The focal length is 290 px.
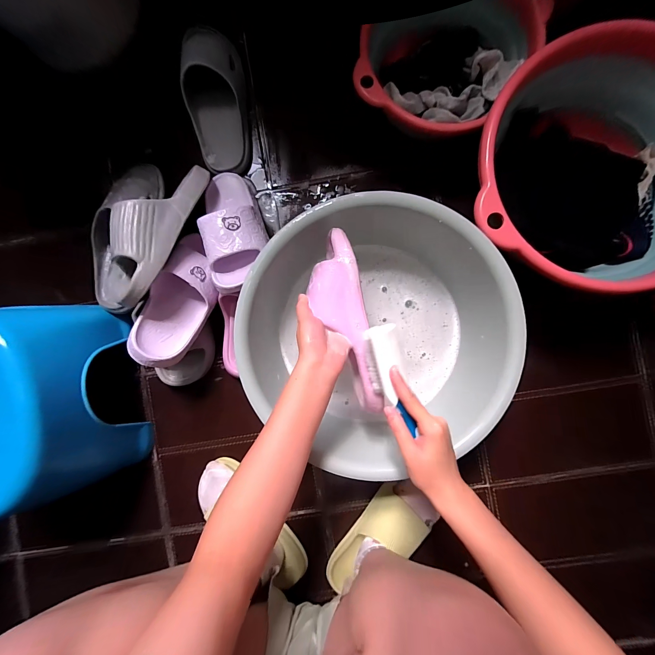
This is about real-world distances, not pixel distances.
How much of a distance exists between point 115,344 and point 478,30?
0.825m

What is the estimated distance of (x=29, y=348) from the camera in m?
0.402

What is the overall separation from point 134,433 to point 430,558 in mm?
555

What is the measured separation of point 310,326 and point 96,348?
38.4 centimetres

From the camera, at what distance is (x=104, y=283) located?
0.525 metres

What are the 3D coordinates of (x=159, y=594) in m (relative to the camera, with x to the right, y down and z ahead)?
(-0.144, 0.228, 0.248)

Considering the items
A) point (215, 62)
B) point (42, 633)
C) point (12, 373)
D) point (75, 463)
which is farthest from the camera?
point (215, 62)

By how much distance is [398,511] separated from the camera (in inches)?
19.08

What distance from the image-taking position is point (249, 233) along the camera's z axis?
457 mm

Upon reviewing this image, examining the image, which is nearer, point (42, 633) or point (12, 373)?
point (42, 633)

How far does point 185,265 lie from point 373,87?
1.311ft

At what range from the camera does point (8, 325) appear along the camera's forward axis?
399 millimetres

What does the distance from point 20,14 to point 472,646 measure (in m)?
0.942

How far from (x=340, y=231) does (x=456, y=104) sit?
29.3 centimetres

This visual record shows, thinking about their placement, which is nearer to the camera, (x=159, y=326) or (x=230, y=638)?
(x=230, y=638)

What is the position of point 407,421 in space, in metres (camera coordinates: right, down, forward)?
(0.093, 0.110, 0.337)

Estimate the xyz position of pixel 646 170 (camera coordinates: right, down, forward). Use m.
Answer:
(0.512, -0.252, 0.465)

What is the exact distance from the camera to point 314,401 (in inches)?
12.78

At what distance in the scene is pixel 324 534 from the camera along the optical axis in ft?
1.776

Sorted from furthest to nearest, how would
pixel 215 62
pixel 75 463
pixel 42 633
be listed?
pixel 215 62, pixel 75 463, pixel 42 633

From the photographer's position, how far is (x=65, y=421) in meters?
0.404

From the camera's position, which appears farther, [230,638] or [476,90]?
[476,90]

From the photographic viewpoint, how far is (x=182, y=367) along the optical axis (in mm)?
553
